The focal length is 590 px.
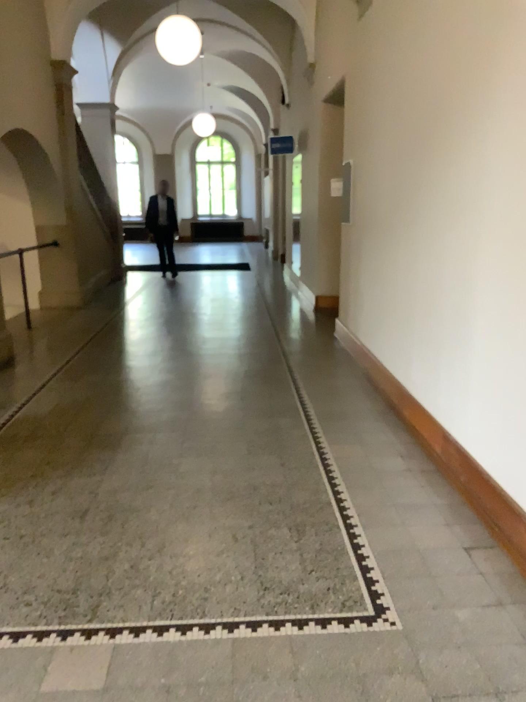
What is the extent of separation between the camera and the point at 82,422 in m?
4.00

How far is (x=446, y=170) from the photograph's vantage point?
3041 millimetres

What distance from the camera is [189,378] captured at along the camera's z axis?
4.98 metres

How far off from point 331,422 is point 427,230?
1410 mm

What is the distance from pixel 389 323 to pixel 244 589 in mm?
2424

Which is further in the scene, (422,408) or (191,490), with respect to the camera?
(422,408)

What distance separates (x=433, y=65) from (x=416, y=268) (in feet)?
3.64

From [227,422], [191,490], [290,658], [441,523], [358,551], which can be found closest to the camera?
[290,658]

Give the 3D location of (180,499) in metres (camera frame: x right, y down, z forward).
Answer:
(-0.41, 0.78, 2.96)

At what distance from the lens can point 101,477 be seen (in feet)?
10.5

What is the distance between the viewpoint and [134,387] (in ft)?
15.6

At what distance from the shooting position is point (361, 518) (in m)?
2.76

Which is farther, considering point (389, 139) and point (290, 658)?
point (389, 139)

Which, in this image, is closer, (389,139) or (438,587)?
(438,587)

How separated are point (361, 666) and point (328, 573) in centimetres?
49

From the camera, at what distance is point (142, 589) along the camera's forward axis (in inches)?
89.1

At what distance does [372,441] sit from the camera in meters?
3.64

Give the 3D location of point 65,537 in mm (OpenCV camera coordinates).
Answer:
(-872, 863, 2623)

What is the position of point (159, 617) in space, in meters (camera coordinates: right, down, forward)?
(-0.37, 0.98, 2.12)

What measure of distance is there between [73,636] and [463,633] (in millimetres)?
1339

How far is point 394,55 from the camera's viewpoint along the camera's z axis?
3.90 metres

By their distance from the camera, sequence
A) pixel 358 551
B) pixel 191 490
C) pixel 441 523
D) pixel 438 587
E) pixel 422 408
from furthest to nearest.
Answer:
1. pixel 422 408
2. pixel 191 490
3. pixel 441 523
4. pixel 358 551
5. pixel 438 587

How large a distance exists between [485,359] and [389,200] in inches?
72.4
